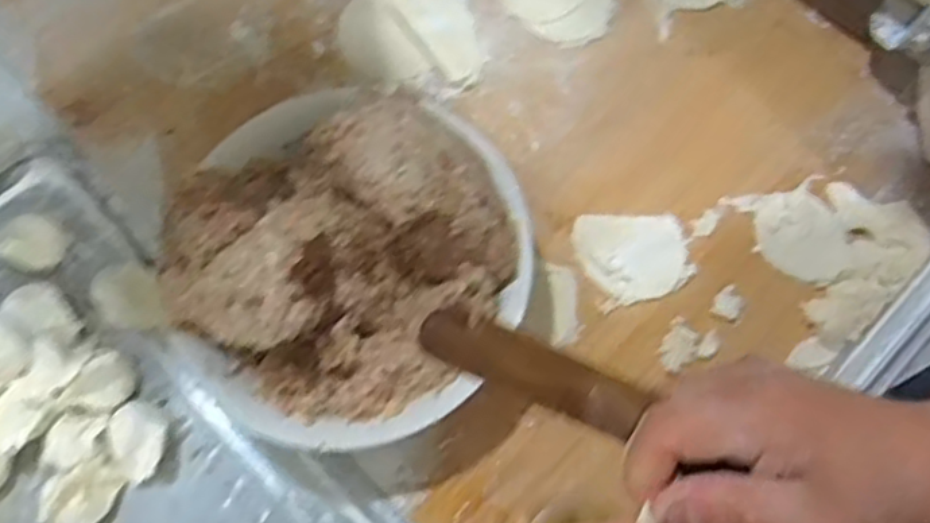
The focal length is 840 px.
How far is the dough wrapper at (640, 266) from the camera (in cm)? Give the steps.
Edges: (574, 254), (689, 254)
Physical span: about 7.1 cm
Span in pixels = 689 - 574 = 115 px
Distance from the camera = focal length * physical span / span in pixels = 840 * 7.1 / 115 = 51.9 cm
